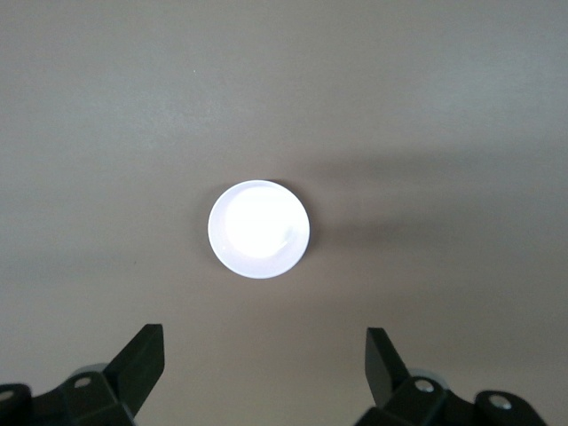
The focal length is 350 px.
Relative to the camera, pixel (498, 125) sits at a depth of 0.419 meters.
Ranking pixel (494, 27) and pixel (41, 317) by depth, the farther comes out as pixel (41, 317).
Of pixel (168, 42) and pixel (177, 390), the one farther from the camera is pixel (177, 390).
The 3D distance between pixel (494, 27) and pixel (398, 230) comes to 0.262 meters.
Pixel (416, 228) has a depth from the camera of 0.448 meters.
